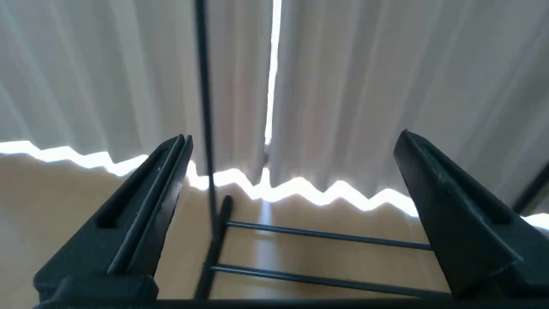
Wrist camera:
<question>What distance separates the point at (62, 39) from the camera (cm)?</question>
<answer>86 centimeters.</answer>
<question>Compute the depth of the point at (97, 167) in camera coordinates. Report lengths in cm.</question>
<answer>111 centimeters.</answer>
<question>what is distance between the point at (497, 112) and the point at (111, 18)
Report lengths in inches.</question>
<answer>44 inches.</answer>
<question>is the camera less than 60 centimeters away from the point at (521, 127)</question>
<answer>No.</answer>
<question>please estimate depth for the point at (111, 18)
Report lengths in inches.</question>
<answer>32 inches.</answer>
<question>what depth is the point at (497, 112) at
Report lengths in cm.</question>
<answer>77 centimeters.</answer>
